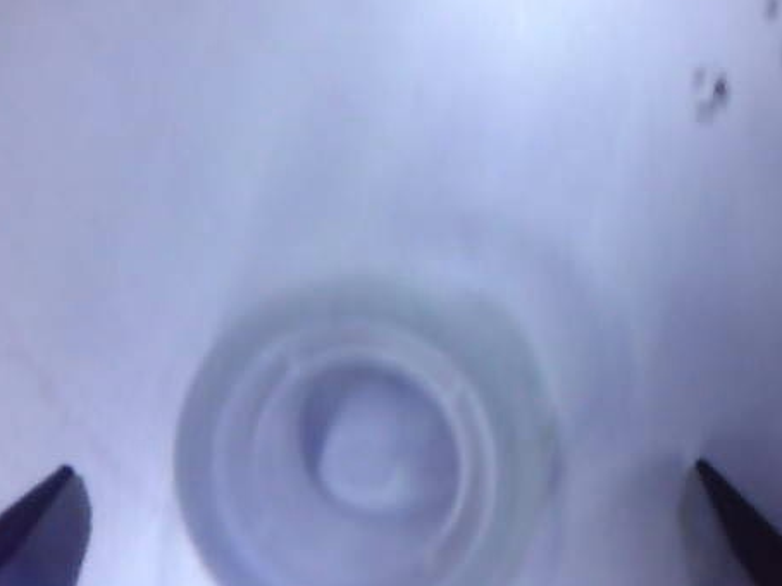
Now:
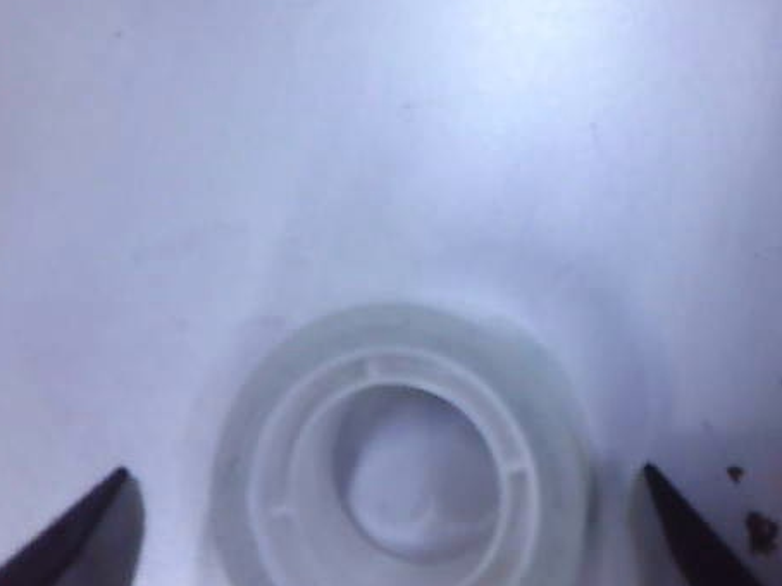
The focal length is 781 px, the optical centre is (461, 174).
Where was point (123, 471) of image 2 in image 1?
on the gripper
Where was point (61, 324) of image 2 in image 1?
out of view
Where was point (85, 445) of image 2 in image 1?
[106, 61]
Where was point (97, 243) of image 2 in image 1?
out of view
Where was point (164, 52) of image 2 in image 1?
out of view
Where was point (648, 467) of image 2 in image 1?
on the gripper
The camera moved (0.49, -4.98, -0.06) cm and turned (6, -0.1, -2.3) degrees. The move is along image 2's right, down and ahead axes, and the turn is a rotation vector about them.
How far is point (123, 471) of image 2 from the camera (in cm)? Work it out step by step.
Match in image 1: it moves with the camera, so can't triangulate
Depth ≈ 9.1 cm
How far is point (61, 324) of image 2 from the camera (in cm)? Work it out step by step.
Match in image 1: out of view, so can't triangulate
Depth ≈ 12.8 cm
